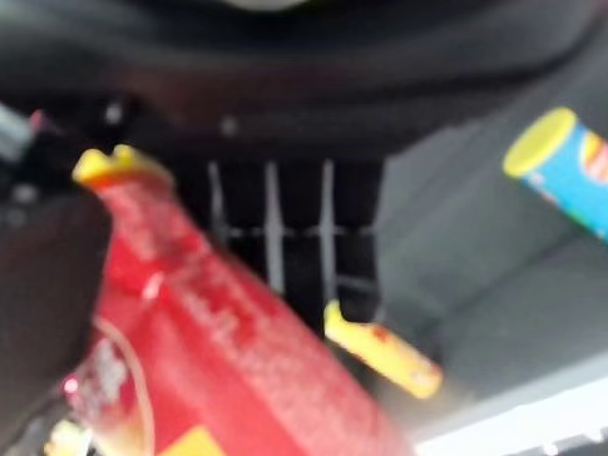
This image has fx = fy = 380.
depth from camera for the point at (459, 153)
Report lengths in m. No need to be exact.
0.50 m.

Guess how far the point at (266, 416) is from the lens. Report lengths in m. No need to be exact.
0.07 m.

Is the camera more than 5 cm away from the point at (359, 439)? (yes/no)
Yes.

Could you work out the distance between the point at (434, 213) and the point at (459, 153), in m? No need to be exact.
0.10 m.

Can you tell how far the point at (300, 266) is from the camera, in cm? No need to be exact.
11 cm.

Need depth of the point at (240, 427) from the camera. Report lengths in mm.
73 mm.

